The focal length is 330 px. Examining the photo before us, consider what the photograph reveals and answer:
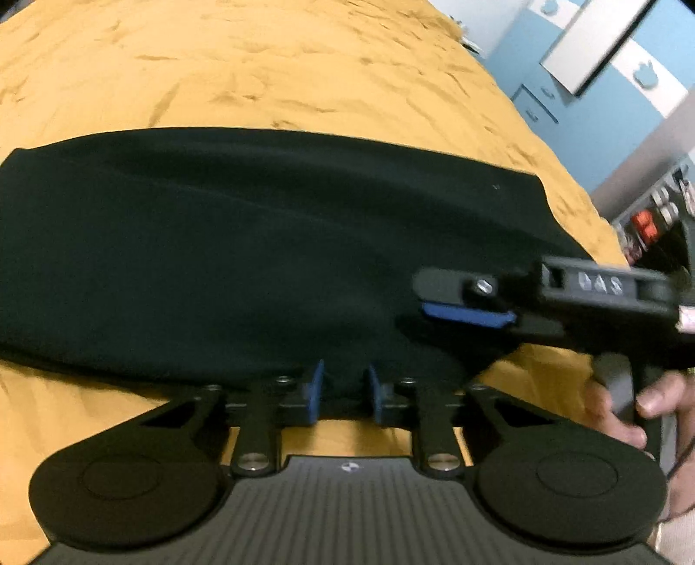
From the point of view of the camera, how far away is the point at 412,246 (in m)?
0.217

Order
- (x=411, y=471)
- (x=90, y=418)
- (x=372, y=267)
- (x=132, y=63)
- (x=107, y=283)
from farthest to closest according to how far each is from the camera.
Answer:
(x=132, y=63) > (x=372, y=267) > (x=107, y=283) > (x=90, y=418) > (x=411, y=471)

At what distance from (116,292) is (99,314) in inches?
0.56

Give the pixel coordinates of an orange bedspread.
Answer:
(261, 65)

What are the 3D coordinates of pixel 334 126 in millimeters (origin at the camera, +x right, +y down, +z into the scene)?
(-11, -162, 296)

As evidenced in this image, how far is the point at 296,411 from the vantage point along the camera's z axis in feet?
0.299

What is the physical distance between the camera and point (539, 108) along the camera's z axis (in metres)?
1.333

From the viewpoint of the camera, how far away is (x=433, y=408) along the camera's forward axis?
0.085 m

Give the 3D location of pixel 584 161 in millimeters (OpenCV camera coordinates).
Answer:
(1126, -594, 1122)

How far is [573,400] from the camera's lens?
0.197 metres

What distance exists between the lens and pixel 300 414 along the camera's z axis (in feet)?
0.300

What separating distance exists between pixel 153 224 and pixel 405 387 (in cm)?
14.8

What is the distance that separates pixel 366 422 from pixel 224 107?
0.303m

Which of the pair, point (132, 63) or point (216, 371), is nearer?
point (216, 371)

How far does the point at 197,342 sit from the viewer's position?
0.133 metres

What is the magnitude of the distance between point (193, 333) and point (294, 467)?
9.5cm

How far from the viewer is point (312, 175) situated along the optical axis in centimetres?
21.0

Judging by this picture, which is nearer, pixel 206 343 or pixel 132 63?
pixel 206 343
